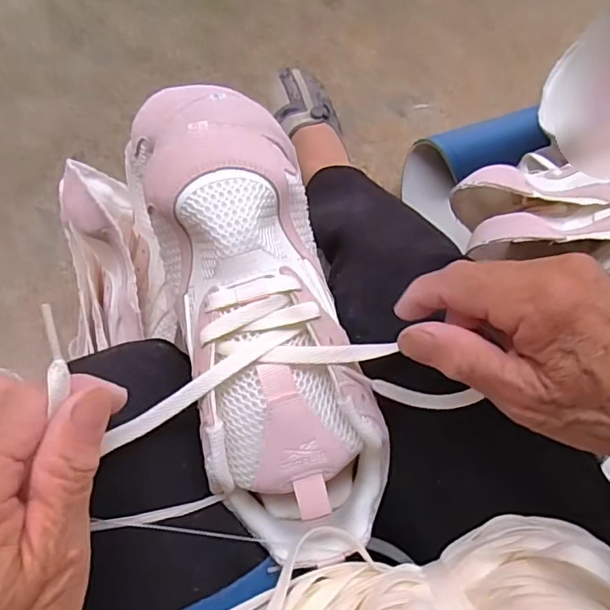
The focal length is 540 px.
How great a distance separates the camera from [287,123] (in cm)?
67.8

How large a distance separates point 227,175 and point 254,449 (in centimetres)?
13.3

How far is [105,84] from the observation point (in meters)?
0.792

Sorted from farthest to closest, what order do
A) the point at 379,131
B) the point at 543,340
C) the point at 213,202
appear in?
the point at 379,131, the point at 213,202, the point at 543,340

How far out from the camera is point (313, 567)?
28.6 cm

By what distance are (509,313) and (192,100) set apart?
7.94 inches

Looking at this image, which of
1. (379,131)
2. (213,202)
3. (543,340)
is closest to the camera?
(543,340)

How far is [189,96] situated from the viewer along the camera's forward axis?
11.84 inches

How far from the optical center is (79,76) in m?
0.799

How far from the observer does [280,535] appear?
11.53 inches

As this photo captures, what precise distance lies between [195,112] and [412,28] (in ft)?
2.197

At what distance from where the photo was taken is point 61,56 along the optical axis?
2.656 ft

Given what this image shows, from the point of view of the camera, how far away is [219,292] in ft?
0.863

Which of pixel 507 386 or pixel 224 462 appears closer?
pixel 507 386

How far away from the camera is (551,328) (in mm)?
203

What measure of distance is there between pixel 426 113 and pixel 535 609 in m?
0.702

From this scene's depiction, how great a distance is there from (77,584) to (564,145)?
0.596m

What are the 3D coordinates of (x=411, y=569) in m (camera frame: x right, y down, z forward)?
(0.053, 0.132, 0.269)

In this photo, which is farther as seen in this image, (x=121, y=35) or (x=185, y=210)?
(x=121, y=35)

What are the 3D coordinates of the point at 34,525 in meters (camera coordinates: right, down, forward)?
(-0.088, 0.071, 0.175)

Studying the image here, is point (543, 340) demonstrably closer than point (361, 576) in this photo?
Yes

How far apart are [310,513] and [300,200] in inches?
6.50

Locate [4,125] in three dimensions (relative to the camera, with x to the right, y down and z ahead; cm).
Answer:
(-44.2, -26.4, 79.4)
